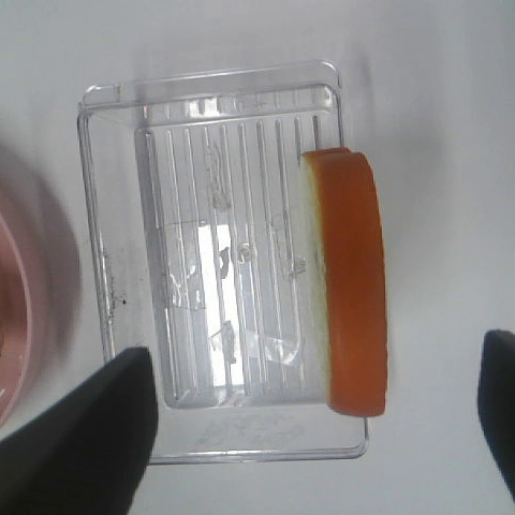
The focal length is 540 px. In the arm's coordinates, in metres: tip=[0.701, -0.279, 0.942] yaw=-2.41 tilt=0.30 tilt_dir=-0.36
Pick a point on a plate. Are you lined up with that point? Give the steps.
Plate: pixel (8, 295)
Spot straight below the gripper: (327, 318)
Offset right in the image ≈ -0.203 m
Offset up in the image ≈ -0.023 m (measured in the arm's xy plane; from this camera angle, the point appears above the landing spot)
Image right, in the arm's axes = (cos(yaw), sin(yaw)) = (cos(-2.41), sin(-2.41)) = (-0.744, -0.668)
Image up, in the arm's axes = (-sin(yaw), cos(yaw)) = (0.668, -0.744)
Move = offset right × image right + offset up × image up = -0.203 × (-0.744, -0.668) + (-0.023) × (0.668, -0.744) = (0.136, 0.153) m
Goal = tip + move = (0.701, -0.279) + (0.136, 0.153) = (0.837, -0.126) m
Length of the move = √(0.136² + 0.153²) = 0.205 m
Lined up (within 0.02 m)? 0.205 ≥ 0.02, so no
